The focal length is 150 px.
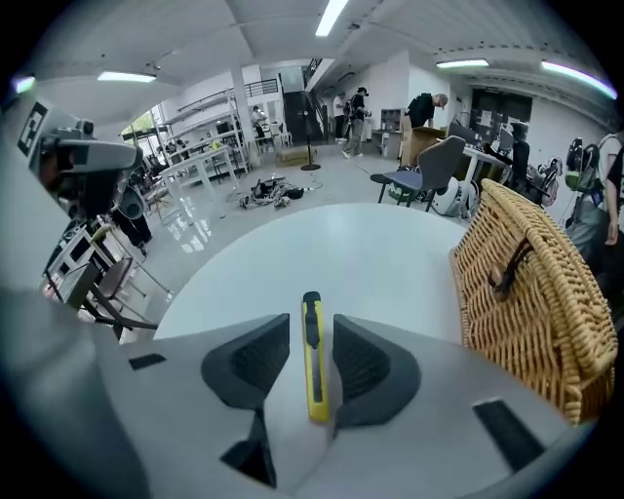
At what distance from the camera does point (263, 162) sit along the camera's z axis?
348.3cm

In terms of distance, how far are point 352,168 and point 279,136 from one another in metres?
3.376

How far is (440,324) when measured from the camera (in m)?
0.103

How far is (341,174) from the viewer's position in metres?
2.317

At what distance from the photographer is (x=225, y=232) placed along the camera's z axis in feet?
4.616

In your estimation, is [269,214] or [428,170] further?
[269,214]

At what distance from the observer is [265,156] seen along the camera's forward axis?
11.408 feet

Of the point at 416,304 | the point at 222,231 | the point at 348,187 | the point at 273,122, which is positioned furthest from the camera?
the point at 273,122

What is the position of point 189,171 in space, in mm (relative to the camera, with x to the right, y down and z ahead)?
(-3760, -2298, 3356)

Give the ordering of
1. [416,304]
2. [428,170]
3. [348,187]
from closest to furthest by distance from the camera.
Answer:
[416,304] < [428,170] < [348,187]

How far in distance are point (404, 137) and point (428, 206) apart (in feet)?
4.190

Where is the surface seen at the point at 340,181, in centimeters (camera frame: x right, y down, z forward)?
(39.1, -98.4, 208.7)

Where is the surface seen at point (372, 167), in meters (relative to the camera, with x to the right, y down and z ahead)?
(1.158, -1.596, 2.614)

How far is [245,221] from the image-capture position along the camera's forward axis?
1.510 meters

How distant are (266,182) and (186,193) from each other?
2.526 meters

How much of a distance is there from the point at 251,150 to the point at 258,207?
8.164 ft

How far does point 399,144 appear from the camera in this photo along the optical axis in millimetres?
2871

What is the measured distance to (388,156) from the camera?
3086 mm

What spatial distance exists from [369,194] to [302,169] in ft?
5.285

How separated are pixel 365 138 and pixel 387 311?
201.83 inches

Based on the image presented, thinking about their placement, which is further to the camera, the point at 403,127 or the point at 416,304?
the point at 403,127

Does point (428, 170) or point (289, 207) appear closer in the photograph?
point (428, 170)

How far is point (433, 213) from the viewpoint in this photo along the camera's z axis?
4.473 feet
